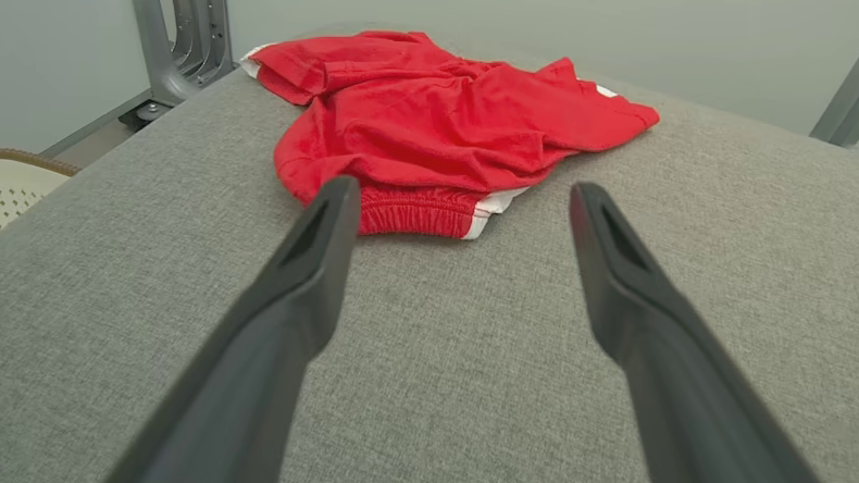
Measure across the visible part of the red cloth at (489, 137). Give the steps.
True size ≈ 20.9 cm
Edge pixels: (289, 128), (620, 143)
Size in the image = √((620 − 289)² + (143 − 128)²) = 331 px
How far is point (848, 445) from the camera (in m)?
0.214
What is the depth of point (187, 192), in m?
0.278
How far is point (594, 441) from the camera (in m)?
0.204
